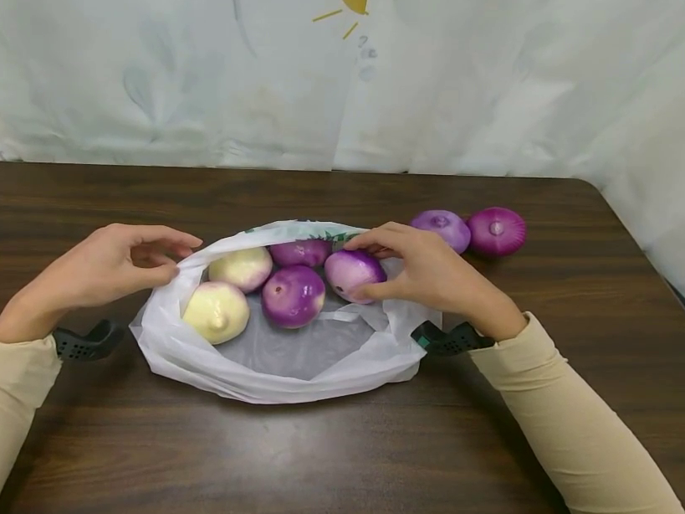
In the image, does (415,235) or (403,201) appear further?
(403,201)

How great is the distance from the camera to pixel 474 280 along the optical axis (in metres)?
0.383

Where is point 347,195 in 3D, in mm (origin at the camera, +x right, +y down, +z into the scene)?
(7, -106, 608)

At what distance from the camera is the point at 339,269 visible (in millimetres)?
447

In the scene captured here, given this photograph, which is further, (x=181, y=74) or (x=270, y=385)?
(x=181, y=74)

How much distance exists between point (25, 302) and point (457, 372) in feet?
1.417

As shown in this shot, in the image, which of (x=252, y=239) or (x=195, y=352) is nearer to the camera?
(x=195, y=352)

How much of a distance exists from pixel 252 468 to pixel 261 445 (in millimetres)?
22

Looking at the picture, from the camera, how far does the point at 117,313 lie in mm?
427

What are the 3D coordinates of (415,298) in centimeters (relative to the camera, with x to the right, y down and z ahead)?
(7.0, 4.5, 39.4)

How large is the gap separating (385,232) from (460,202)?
0.850ft

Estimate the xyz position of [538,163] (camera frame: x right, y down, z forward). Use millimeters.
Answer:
(321, -174, 692)

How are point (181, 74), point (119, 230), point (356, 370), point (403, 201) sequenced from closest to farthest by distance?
point (119, 230) → point (356, 370) → point (181, 74) → point (403, 201)

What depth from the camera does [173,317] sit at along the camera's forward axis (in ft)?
1.155

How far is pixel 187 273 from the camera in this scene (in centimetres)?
38.7

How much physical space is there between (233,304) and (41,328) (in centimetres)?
17.2

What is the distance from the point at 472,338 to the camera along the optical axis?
1.298ft

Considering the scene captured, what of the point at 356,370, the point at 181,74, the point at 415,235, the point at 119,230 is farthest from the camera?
the point at 181,74

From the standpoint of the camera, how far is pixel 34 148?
20.72 inches

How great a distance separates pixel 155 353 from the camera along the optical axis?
346 mm

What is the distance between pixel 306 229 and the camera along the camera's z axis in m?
0.437

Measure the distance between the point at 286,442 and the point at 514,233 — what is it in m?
0.400

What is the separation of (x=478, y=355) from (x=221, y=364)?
241mm
